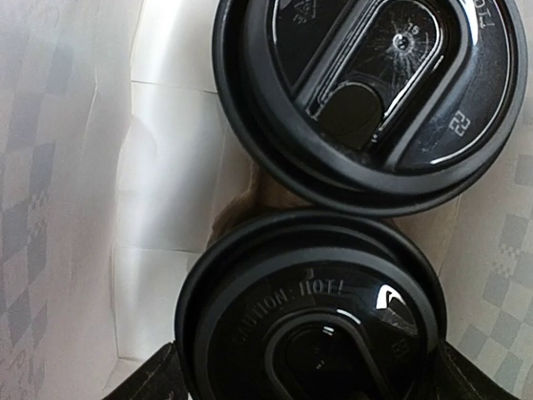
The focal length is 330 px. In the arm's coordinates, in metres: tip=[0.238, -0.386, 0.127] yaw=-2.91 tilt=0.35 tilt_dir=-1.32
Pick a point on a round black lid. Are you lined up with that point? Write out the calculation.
Round black lid: pixel (310, 313)
Spot straight below the gripper: (305, 361)
Offset right in the image ≈ 0.002 m
Offset up in the image ≈ 0.024 m
Image right, in the arm's axes = (cos(yaw), sin(yaw)) = (cos(-2.91), sin(-2.91)) = (-0.973, -0.230)
Image up, in the arm's axes = (-sin(yaw), cos(yaw)) = (0.230, -0.973)
Move = offset right × image right + offset up × image up = 0.002 × (-0.973, -0.230) + 0.024 × (0.230, -0.973) = (0.004, -0.024) m
Goal = tip + move = (0.238, -0.386) + (0.004, -0.024) = (0.242, -0.410) m
Distance to move = √(0.004² + (-0.024)²) = 0.024 m
Lined up (within 0.02 m)? 0.024 ≥ 0.02, so no
